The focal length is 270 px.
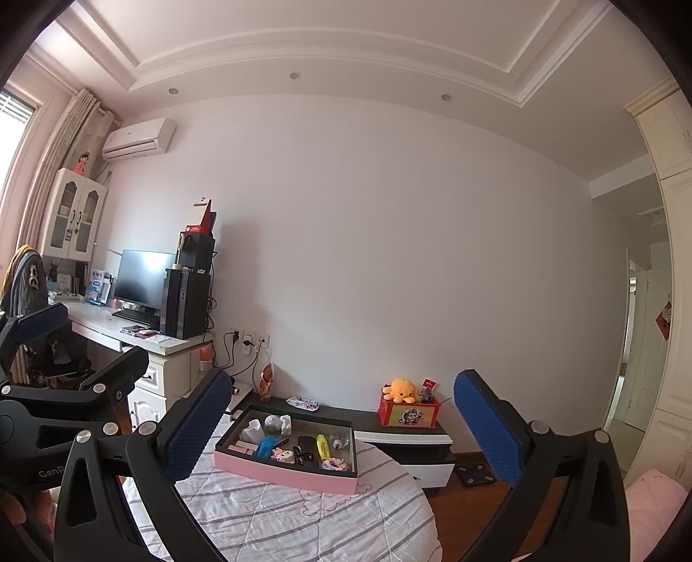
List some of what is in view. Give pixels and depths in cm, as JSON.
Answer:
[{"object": "pink tray", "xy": [286, 469], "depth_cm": 41.7}]

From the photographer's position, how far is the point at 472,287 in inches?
63.67

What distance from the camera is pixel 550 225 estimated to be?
64.61 inches

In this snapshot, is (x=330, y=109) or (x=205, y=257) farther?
(x=330, y=109)

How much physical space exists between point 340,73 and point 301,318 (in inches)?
67.71

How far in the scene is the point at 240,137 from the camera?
163.6cm

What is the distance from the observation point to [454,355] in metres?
1.601

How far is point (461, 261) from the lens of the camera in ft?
5.321

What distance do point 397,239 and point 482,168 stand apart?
3.097ft

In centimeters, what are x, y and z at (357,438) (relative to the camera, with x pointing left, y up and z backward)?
(-8.5, -71.5, -120.6)

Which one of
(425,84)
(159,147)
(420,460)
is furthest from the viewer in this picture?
(159,147)

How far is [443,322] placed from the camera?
1.608 meters

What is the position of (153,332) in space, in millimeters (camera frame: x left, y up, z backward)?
(1048, -205, -1213)

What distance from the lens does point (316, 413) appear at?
1443 millimetres

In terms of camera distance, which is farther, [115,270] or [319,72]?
[115,270]

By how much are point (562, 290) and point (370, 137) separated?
1.933 m

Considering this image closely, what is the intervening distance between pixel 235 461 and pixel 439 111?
2329mm

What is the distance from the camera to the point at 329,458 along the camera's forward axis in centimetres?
52.5
